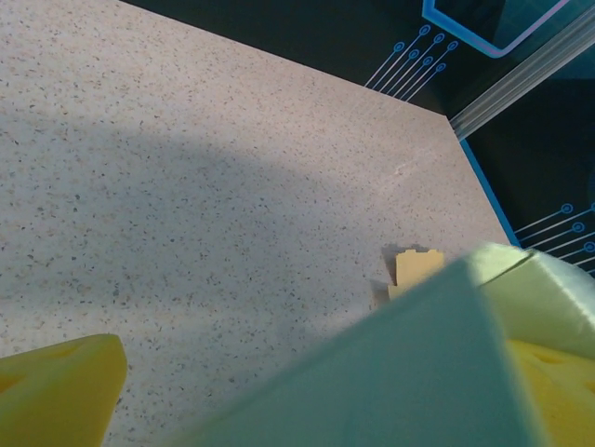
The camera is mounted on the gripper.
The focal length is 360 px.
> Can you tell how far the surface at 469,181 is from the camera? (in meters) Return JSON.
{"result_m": 0.678}
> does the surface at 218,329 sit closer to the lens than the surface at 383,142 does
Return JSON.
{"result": true}
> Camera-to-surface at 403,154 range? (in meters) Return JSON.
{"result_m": 0.593}
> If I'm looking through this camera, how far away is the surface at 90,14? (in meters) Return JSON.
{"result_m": 0.380}
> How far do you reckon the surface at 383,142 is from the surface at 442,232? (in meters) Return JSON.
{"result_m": 0.166}
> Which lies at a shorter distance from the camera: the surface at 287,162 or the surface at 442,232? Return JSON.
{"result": "surface at 287,162"}
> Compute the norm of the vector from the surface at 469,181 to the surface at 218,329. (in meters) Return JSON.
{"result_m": 0.569}
